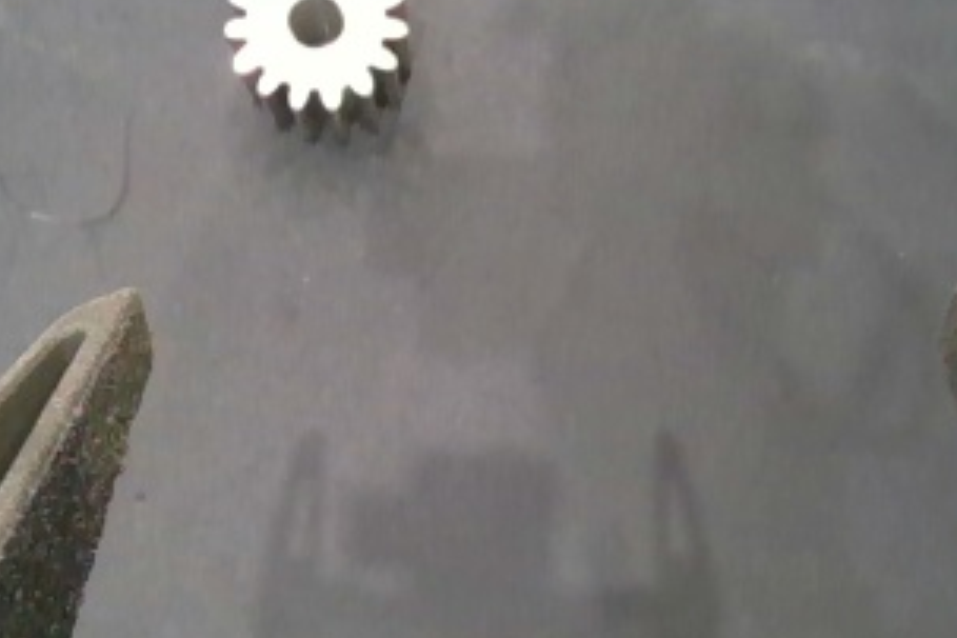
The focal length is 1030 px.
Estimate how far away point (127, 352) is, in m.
0.12
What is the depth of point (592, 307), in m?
0.30
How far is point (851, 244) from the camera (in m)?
0.30
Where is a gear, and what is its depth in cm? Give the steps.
Pixel: (320, 30)
Endpoints: (225, 34), (409, 34)
Span in pixels = 409 - 225 = 184 px
Physical span: about 5.0 cm
Depth = focal length * physical span / span in pixels = 1030 * 5.0 / 184 = 28.0 cm
